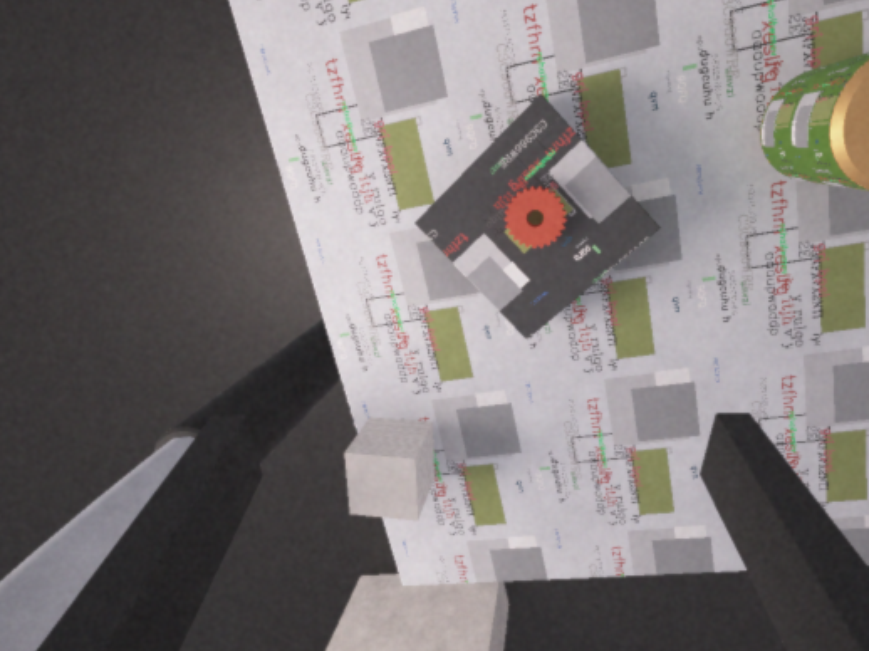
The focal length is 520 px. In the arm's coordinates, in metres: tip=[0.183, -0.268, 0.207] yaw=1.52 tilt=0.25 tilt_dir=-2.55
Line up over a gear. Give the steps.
Gear: at (530, 230)
Going straight down, the gripper lands at: (541, 222)
Offset right in the picture: about -0.007 m
Offset up in the picture: about -0.003 m
Picture right, in the arm's axes = (cos(yaw), sin(yaw)) = (cos(1.52), sin(1.52)) = (0.051, 0.999)
Picture up, in the arm's axes = (-sin(yaw), cos(yaw)) = (-0.999, 0.051)
Move = offset right * picture right + offset up * picture up = -0.007 * (0.051, 0.999) + (-0.003) * (-0.999, 0.051) = (0.003, -0.007) m
Goal = tip + move = (0.183, -0.268) + (0.003, -0.007) = (0.186, -0.275) m
Distance to move = sqrt(0.003^2 + (-0.007)^2) = 0.008 m
Lined up before moving (within 0.02 m)? 0.008 < 0.02, so yes
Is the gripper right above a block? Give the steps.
Block: at (390, 468)
Going straight down, the gripper lands at: (541, 222)
Offset right in the picture: about -0.118 m
Offset up in the picture: about -0.200 m
Picture right, in the arm's axes = (cos(yaw), sin(yaw)) = (cos(1.52), sin(1.52)) = (0.051, 0.999)
Picture up, in the arm's axes = (-sin(yaw), cos(yaw)) = (-0.999, 0.051)
Move = offset right * picture right + offset up * picture up = -0.118 * (0.051, 0.999) + (-0.200) * (-0.999, 0.051) = (0.194, -0.128) m
Goal = tip + move = (0.183, -0.268) + (0.194, -0.128) = (0.377, -0.396) m
Distance to move = sqrt(0.194^2 + (-0.128)^2) = 0.232 m
Lined up (within 0.02 m)? 0.232 >= 0.02, so no
